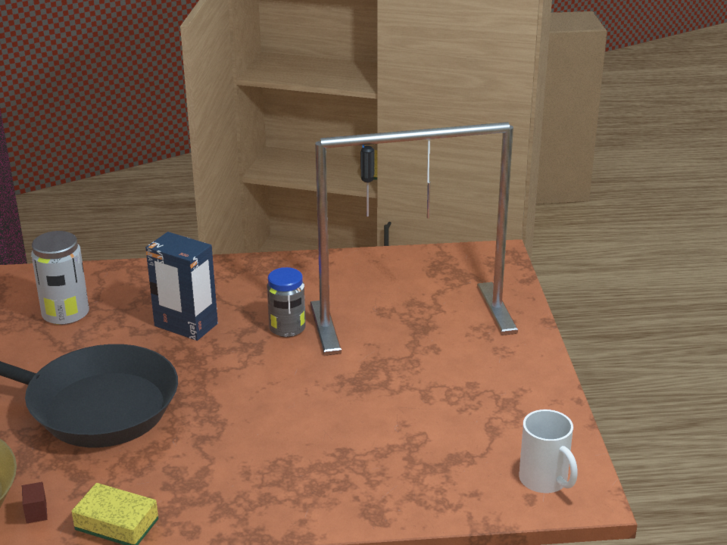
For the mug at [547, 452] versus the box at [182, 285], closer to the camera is the mug.
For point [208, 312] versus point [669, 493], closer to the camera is point [208, 312].
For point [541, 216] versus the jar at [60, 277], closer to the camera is the jar at [60, 277].
